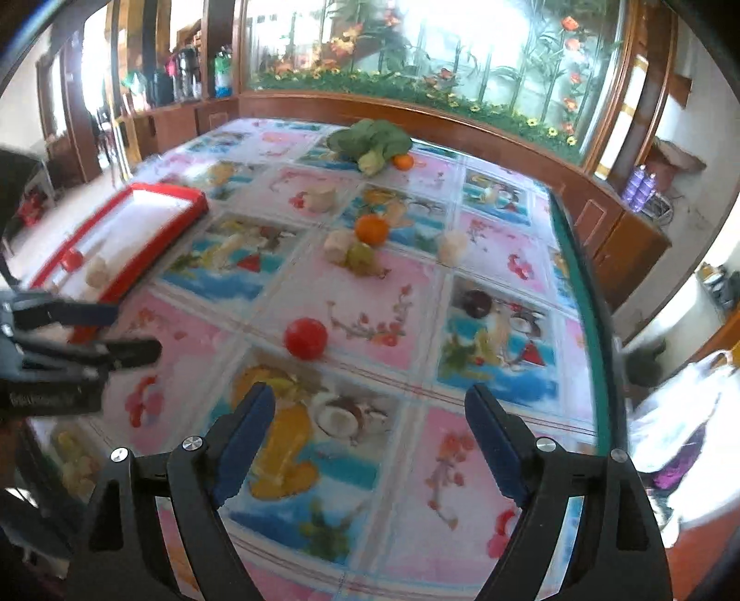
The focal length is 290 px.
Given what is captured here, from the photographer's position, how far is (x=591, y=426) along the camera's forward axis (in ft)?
0.62

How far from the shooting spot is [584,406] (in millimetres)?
201

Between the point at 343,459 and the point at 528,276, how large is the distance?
0.29 m

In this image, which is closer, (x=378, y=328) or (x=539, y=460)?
(x=539, y=460)

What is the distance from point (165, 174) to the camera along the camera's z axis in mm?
384

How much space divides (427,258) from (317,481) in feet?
0.78

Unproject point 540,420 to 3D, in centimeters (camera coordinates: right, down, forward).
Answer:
(14.5, 9.3, 19.3)

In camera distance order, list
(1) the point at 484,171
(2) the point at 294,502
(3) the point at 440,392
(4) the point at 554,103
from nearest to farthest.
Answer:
1. (2) the point at 294,502
2. (3) the point at 440,392
3. (1) the point at 484,171
4. (4) the point at 554,103

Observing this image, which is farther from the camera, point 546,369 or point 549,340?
point 549,340

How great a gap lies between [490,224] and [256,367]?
0.35 m

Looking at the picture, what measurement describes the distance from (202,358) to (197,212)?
0.645 feet

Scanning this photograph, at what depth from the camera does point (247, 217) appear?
0.31m

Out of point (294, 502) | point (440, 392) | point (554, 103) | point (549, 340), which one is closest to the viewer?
point (294, 502)

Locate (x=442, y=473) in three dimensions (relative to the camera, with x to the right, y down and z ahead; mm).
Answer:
(51, 111, 164)

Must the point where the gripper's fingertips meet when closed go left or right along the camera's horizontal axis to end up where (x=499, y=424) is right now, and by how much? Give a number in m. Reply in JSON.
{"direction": "right", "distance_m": 0.042}

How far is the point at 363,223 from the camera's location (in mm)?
282

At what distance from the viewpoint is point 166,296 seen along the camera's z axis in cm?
22.5

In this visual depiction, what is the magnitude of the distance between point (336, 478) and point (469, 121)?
4.245ft

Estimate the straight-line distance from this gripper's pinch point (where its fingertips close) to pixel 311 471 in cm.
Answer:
8.1

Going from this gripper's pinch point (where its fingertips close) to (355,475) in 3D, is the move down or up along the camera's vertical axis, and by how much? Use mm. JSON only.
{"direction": "down", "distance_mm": 69}

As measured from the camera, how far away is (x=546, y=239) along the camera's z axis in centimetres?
37.3

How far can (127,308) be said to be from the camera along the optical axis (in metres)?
0.21

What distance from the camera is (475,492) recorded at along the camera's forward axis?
0.15 m

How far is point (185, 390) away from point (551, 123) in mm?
1481

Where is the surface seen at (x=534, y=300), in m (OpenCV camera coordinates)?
(0.187, -0.009, 0.280)

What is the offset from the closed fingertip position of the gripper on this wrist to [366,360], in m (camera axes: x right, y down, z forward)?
(-0.002, 0.003, 0.085)

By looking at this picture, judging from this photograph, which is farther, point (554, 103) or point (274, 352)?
point (554, 103)
